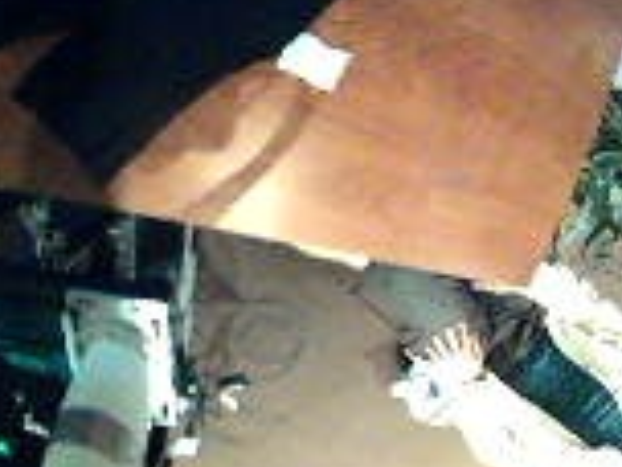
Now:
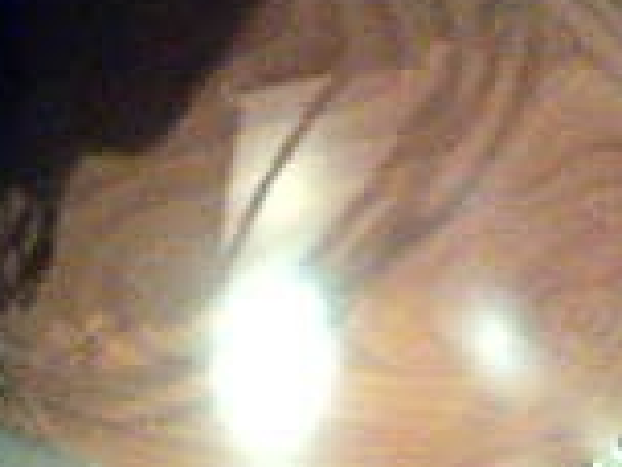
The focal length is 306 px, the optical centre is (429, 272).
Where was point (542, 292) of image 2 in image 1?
[468, 82]
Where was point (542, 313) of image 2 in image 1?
[469, 91]
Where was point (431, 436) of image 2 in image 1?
[436, 143]
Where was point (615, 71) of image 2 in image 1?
[480, 19]
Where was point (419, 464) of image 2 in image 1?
[431, 167]
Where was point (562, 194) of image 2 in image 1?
[468, 51]
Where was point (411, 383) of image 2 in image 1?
[429, 106]
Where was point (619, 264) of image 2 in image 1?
[497, 81]
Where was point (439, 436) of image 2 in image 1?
[439, 145]
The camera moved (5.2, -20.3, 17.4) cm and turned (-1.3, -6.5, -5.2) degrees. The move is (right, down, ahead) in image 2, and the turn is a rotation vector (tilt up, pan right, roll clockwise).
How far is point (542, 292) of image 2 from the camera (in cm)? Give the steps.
Same point in image 1: (468, 82)
Lens distortion: too large to triangulate
Estimated depth ~ 9.8 cm
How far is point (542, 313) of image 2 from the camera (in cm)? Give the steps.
Same point in image 1: (469, 91)
Lens distortion: too large to triangulate
Estimated depth ~ 10.4 cm
